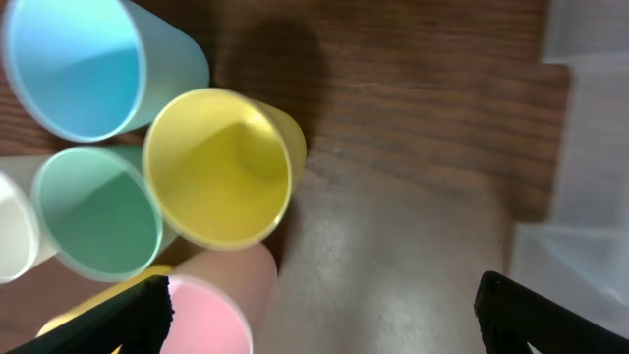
Question: After rotating the image 360 degrees, is the light blue cup at x=101, y=63 on the right or left of the yellow cup at x=226, y=143?
Answer: left

Question: Which should a helper touch first if told to work through the objects from right to left in this photo, the light blue cup at x=101, y=63 or the yellow cup at x=226, y=143?
Answer: the yellow cup

